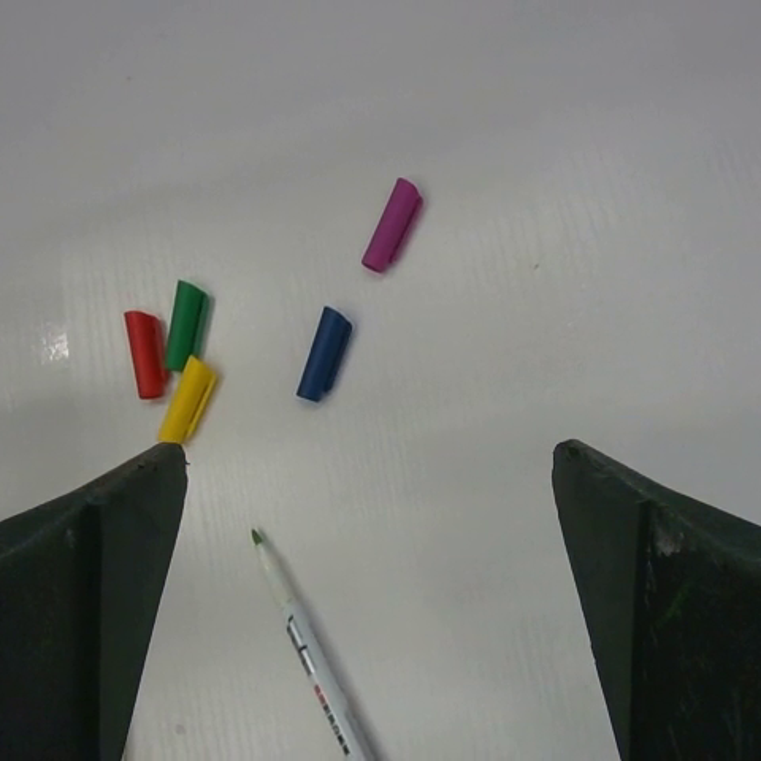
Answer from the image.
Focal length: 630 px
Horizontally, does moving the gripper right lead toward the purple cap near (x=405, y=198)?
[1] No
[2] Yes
2
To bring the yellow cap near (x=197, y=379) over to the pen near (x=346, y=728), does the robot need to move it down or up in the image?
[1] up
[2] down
2
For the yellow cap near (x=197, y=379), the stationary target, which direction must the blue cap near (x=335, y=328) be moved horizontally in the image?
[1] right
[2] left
2
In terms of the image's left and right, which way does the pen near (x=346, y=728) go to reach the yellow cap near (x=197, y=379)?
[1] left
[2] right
1
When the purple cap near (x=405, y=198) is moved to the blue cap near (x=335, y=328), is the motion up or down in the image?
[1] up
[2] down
2
